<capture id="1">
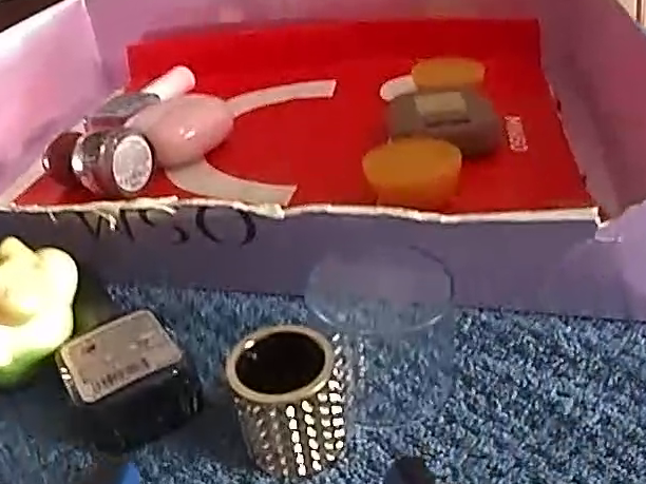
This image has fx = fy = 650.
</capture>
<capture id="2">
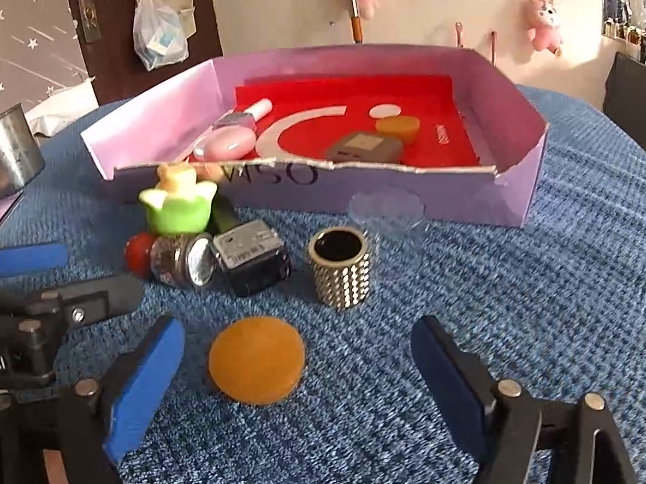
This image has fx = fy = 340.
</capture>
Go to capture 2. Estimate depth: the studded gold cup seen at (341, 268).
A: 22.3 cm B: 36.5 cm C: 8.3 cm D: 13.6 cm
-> D: 13.6 cm
